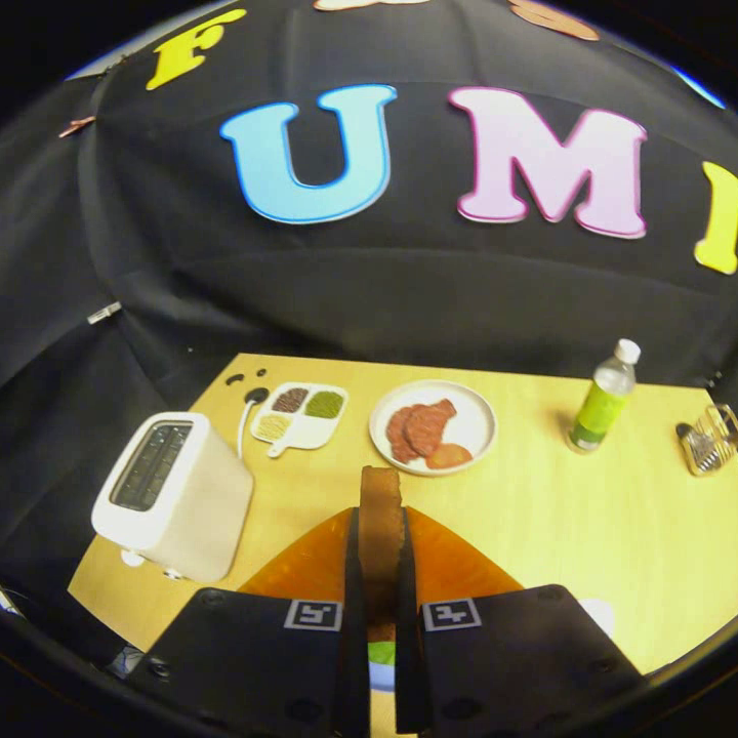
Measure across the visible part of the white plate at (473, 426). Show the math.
Physical span ≈ 20.9 cm
Opposite edges: (369, 428), (496, 428)
Apparent span = 496 − 369 = 127 px
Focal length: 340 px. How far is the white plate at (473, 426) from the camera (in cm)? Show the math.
Depth = focal length × physical span / apparent span = 340 × 20.9 / 127 = 56.0 cm
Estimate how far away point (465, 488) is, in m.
0.458
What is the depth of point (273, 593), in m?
0.076
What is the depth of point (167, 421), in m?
0.379
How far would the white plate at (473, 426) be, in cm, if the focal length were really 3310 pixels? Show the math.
Depth = focal length × physical span / apparent span = 3310 × 20.9 / 127 = 544.7 cm
